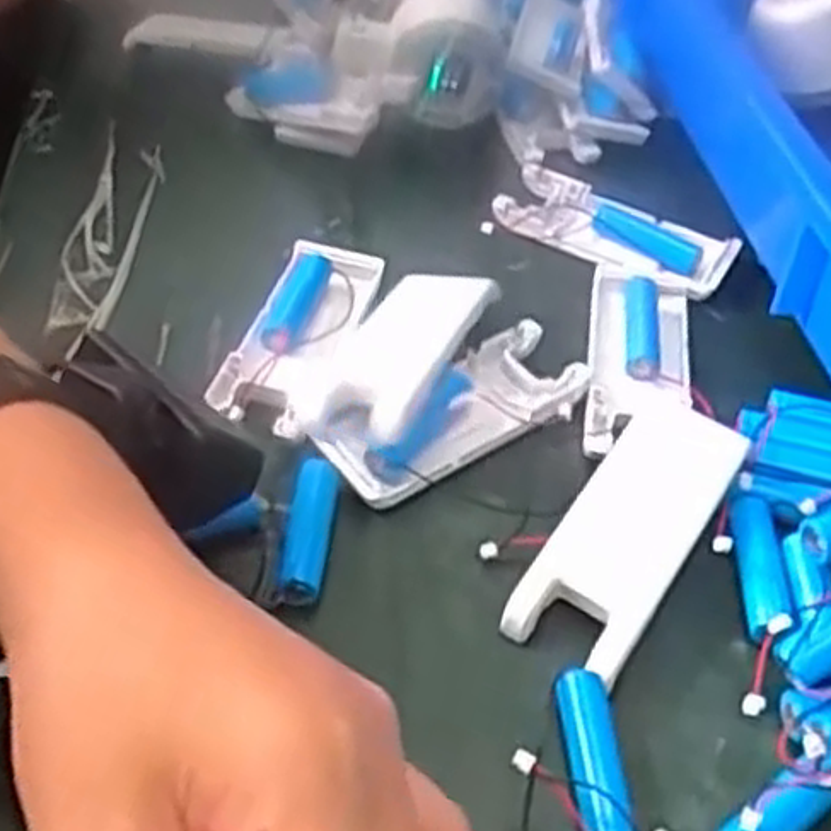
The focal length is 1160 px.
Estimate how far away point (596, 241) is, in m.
0.512
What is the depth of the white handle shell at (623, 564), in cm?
38.2
